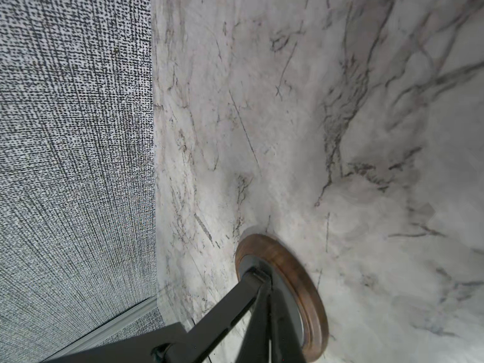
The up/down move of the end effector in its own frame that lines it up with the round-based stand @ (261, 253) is 2 centimeters down.
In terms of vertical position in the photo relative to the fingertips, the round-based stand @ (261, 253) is further up.
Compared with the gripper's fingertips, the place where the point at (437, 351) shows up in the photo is lower.
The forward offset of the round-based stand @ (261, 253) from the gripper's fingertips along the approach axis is 5 centimeters.
